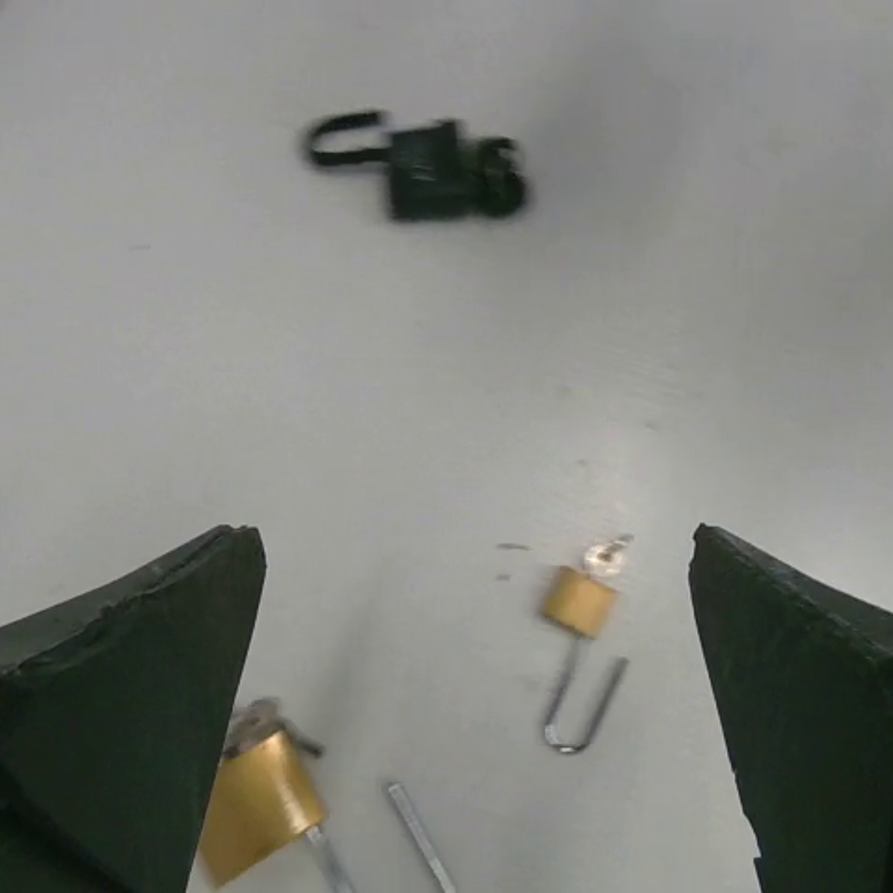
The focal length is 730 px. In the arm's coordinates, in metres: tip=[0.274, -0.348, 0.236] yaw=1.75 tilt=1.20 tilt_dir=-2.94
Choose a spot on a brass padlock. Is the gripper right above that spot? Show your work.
Brass padlock: at (266, 804)
Going straight down, the gripper lands at: (501, 632)
Offset right in the picture: about -0.106 m
Offset up in the picture: about -0.078 m
Picture right, in the arm's axes = (cos(yaw), sin(yaw)) = (cos(1.75), sin(1.75)) = (-0.178, 0.984)
Picture up, in the arm's axes = (-sin(yaw), cos(yaw)) = (-0.984, -0.178)
Move = offset right * picture right + offset up * picture up = -0.106 * (-0.178, 0.984) + (-0.078) * (-0.984, -0.178) = (0.096, -0.090) m
New position = tip + move = (0.274, -0.348) + (0.096, -0.090) = (0.370, -0.438) m
Length of the move = sqrt(0.096^2 + (-0.090)^2) = 0.132 m
Lined up (within 0.02 m)? 0.132 >= 0.02, so no
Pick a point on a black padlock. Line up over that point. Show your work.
Black padlock: at (443, 177)
Going straight down, the gripper lands at: (501, 632)
Offset right in the picture: about -0.032 m
Offset up in the picture: about 0.247 m
Picture right, in the arm's axes = (cos(yaw), sin(yaw)) = (cos(1.75), sin(1.75)) = (-0.178, 0.984)
Picture up, in the arm's axes = (-sin(yaw), cos(yaw)) = (-0.984, -0.178)
Move = offset right * picture right + offset up * picture up = -0.032 * (-0.178, 0.984) + 0.247 * (-0.984, -0.178) = (-0.237, -0.075) m
New position = tip + move = (0.274, -0.348) + (-0.237, -0.075) = (0.037, -0.423) m
Length of the move = sqrt((-0.237)^2 + (-0.075)^2) = 0.249 m
Lined up already (within 0.02 m)? 0.249 >= 0.02, so no
